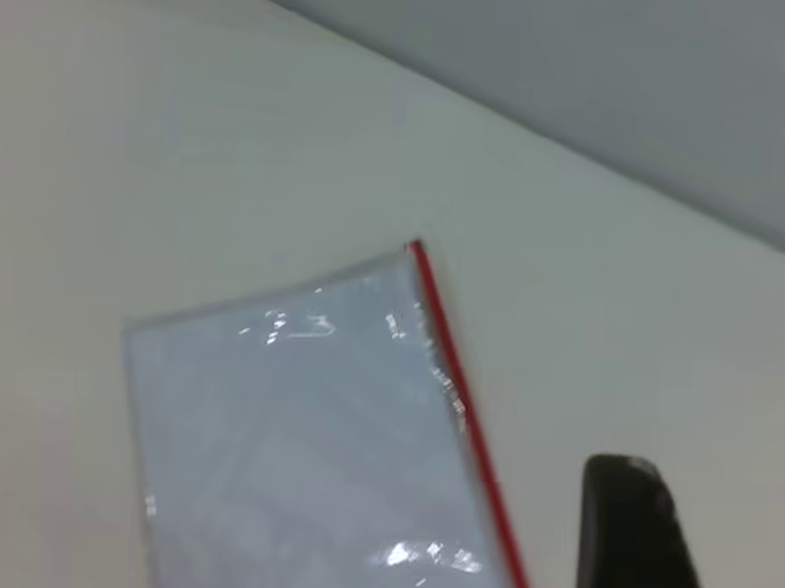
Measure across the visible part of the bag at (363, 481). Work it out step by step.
True size ≈ 23.5 cm
Edges: (150, 545), (486, 445)
Size in the image = sqrt((486 - 150)^2 + (545 - 445)^2) = 351 px
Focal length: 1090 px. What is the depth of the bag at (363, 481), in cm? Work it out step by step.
Distance from the camera = focal length * true size / size in the image = 1090 * 23.5 / 351 = 73.0 cm
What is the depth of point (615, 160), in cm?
87.8
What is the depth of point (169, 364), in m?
0.793
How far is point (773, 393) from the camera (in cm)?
77.4
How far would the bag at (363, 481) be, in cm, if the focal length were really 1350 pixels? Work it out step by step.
Distance from the camera = focal length * true size / size in the image = 1350 * 23.5 / 351 = 90.4 cm
